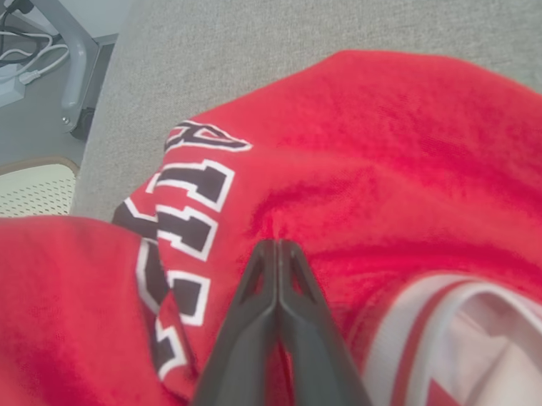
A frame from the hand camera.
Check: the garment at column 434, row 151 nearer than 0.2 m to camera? Yes
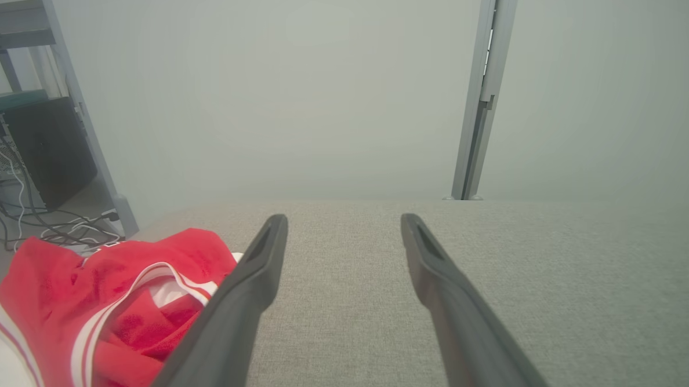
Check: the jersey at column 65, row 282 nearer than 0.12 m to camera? No
